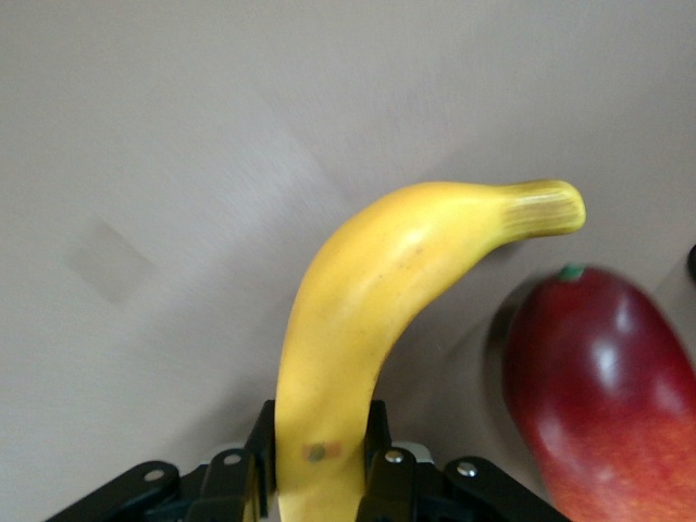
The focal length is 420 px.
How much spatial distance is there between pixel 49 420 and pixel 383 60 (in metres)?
0.205

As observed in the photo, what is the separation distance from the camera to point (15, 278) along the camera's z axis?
0.170m

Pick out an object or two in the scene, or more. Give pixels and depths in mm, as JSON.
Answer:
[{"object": "banana", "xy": [370, 294], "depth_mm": 120}]

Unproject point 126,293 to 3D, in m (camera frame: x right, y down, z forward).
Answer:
(-0.093, 0.011, 0.174)

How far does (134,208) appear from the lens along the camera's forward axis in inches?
6.78

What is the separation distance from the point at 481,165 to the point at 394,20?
0.235ft

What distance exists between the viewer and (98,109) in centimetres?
16.9

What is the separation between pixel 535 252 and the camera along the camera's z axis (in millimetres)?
184

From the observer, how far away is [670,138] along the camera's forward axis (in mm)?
187

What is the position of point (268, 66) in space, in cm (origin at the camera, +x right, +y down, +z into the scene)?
(-3.4, -8.2, 17.3)

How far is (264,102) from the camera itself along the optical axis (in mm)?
174

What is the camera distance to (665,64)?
0.185m

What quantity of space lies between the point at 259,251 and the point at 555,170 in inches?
5.25

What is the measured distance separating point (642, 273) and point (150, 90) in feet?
0.746

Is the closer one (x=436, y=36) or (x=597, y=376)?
(x=597, y=376)

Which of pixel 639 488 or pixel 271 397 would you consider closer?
pixel 639 488

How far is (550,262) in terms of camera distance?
186mm

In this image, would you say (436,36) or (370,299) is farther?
(436,36)
